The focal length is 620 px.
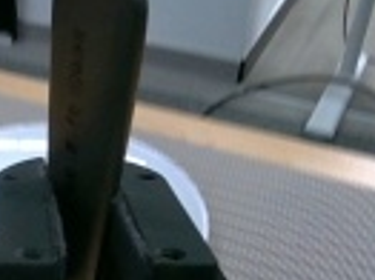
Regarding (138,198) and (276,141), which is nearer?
(138,198)

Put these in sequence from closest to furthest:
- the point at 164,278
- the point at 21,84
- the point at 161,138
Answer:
1. the point at 164,278
2. the point at 161,138
3. the point at 21,84

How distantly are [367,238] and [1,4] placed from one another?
1.804 m

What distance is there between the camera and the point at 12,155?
44.0cm

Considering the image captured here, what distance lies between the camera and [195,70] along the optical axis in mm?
1916

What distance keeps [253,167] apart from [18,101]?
20.3cm

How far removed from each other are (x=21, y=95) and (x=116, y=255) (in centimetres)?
46.7

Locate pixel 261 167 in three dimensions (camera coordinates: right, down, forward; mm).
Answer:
(49, 20, 470)

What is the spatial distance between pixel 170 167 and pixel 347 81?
1484 mm

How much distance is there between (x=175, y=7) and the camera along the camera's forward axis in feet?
6.099

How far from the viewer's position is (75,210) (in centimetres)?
9.1

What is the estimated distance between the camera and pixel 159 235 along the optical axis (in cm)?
8.2

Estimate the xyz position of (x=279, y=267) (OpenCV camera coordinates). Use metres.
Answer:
(0.051, 0.075, 0.385)

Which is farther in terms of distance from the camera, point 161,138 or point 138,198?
point 161,138

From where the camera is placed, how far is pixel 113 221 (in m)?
0.089

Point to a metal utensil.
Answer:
(93,78)

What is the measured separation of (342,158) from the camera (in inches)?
19.20

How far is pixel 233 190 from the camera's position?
0.443 m
